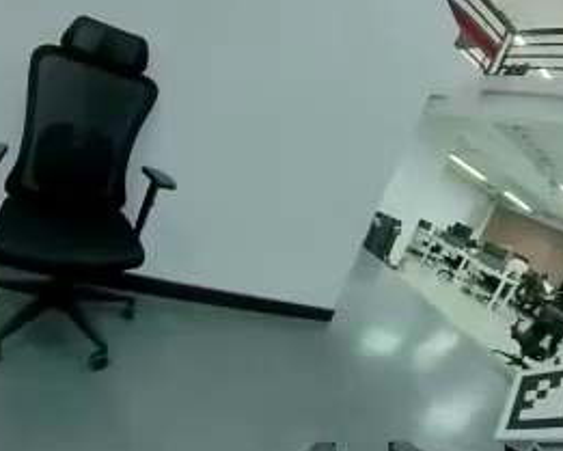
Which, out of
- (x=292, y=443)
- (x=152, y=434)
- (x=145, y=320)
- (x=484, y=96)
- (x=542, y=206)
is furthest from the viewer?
(x=542, y=206)

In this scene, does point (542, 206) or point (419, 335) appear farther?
point (542, 206)

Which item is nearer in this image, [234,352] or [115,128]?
[115,128]

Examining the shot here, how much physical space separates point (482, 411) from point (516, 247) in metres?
3.97

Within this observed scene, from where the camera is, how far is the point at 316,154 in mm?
1723

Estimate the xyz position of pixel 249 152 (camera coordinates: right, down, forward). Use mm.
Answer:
(-160, -357, 1626)

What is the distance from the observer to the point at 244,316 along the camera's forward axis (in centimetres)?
186.5

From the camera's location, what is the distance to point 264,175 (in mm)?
1688

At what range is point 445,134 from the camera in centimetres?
469.5

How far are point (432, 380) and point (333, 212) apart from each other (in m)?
1.31

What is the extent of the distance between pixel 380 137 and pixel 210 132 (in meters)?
0.92

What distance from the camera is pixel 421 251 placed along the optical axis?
202.06 inches

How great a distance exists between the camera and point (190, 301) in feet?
5.89

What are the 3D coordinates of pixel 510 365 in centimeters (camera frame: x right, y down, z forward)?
(234.5, 141.3, 261.7)

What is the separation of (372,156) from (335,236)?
51.5cm

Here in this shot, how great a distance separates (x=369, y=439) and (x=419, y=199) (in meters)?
4.47

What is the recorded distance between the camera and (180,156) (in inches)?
60.70

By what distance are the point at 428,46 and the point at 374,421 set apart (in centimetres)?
204.0

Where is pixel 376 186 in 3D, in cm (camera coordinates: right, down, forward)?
(55.6, -24.3, 189.9)

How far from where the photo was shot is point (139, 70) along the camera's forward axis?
133.3 centimetres

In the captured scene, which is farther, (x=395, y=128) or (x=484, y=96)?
(x=484, y=96)

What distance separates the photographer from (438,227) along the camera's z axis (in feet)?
16.42

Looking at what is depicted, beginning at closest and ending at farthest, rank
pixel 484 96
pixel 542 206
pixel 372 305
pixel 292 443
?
pixel 292 443 < pixel 372 305 < pixel 484 96 < pixel 542 206
